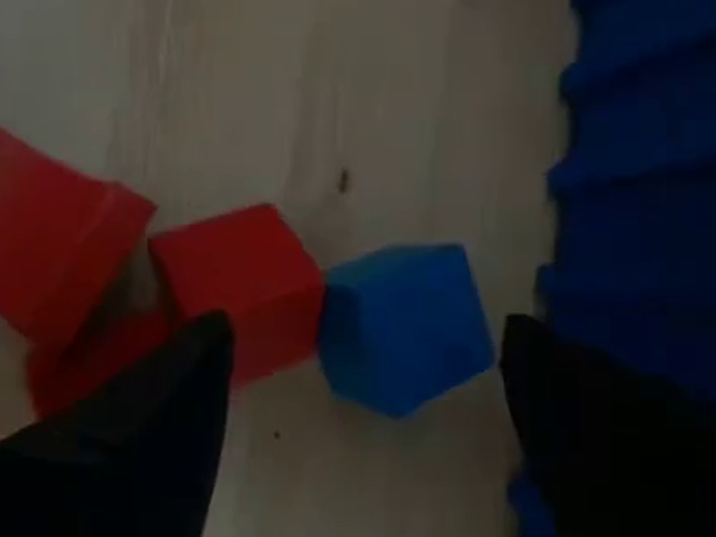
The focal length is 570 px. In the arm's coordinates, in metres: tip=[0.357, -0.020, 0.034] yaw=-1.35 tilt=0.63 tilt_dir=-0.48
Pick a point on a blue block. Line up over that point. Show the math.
Blue block: at (408, 327)
Where the gripper would land: (310, 331)
Error right in the picture ≈ 0.017 m
Error up in the picture ≈ 0.001 m
Picture right, in the arm's axes = (cos(yaw), sin(yaw)) = (cos(-1.35), sin(-1.35)) = (0.219, -0.976)
Picture up, in the arm's axes = (-sin(yaw), cos(yaw)) = (0.976, 0.219)
Move = error right × picture right + error up × picture up = 0.017 × (0.219, -0.976) + 0.001 × (0.976, 0.219) = (0.005, -0.016) m
New position = tip + move = (0.357, -0.020) + (0.005, -0.016) = (0.362, -0.036) m
Length of the move = √(0.005² + (-0.016)²) = 0.017 m
Lined up already (within 0.02 m)? 0.017 < 0.02, so yes
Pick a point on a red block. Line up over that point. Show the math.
Red block: at (241, 283)
Where the gripper would land: (310, 331)
Error right in the picture ≈ -0.016 m
Error up in the picture ≈ 0.011 m
Picture right, in the arm's axes = (cos(yaw), sin(yaw)) = (cos(-1.35), sin(-1.35)) = (0.219, -0.976)
Picture up, in the arm's axes = (-sin(yaw), cos(yaw)) = (0.976, 0.219)
Move = error right × picture right + error up × picture up = -0.016 × (0.219, -0.976) + 0.011 × (0.976, 0.219) = (0.007, 0.018) m
New position = tip + move = (0.357, -0.020) + (0.007, 0.018) = (0.364, -0.002) m
Length of the move = √(0.007² + 0.018²) = 0.019 m
Lined up already (within 0.02 m)? 0.019 < 0.02, so yes
